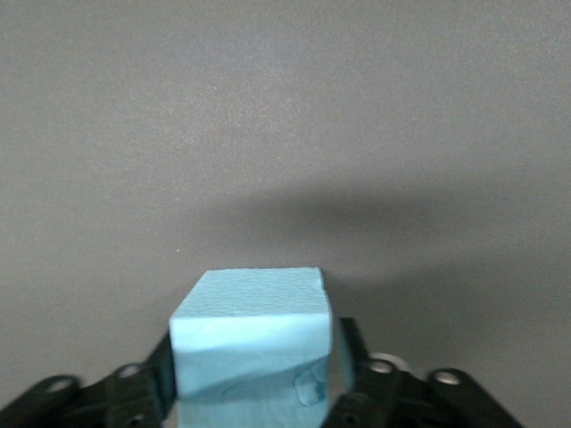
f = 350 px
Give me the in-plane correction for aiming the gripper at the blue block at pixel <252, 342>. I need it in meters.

Just 0.002 m left and 0.024 m up.

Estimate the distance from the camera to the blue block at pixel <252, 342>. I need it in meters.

0.117 m, roughly.

